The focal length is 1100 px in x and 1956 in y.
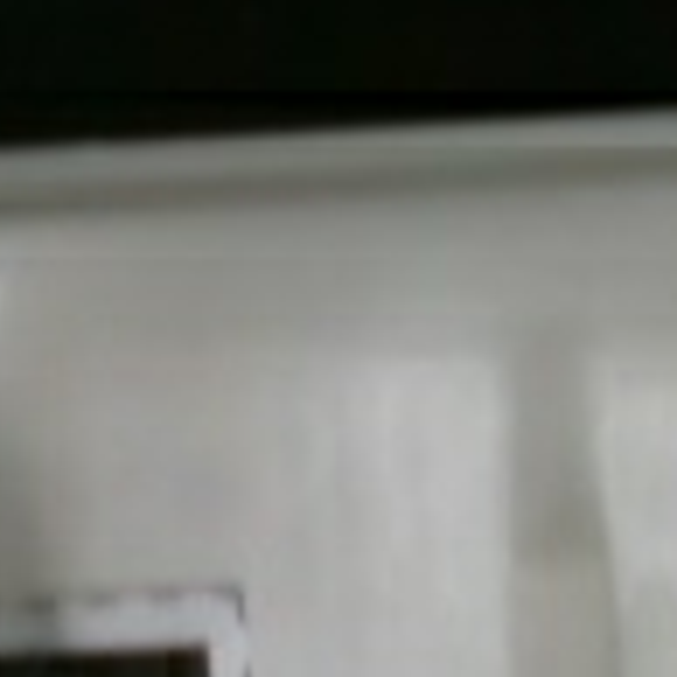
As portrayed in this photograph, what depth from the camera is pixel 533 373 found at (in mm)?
79

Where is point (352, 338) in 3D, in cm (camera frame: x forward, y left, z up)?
(8.0, -0.1, 0.0)

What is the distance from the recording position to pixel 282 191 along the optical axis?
8.1cm

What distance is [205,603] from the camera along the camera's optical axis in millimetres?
86

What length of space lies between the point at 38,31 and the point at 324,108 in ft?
0.07

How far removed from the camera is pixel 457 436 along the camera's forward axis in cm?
8.1

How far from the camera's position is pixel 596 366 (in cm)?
7.8

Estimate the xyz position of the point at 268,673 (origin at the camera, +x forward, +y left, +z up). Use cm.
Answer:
(8.8, 0.5, -1.5)

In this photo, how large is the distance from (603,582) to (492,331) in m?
0.01

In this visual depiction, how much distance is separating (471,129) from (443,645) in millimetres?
22

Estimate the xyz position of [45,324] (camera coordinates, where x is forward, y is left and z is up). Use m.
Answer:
(0.076, 0.019, 0.001)

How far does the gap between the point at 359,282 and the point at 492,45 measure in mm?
16

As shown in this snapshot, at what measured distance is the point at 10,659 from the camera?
0.08m

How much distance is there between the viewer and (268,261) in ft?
0.26

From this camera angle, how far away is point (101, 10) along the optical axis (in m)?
0.09

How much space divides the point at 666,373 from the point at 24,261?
4.4 cm

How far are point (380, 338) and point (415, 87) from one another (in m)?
0.01

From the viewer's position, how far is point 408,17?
85 millimetres
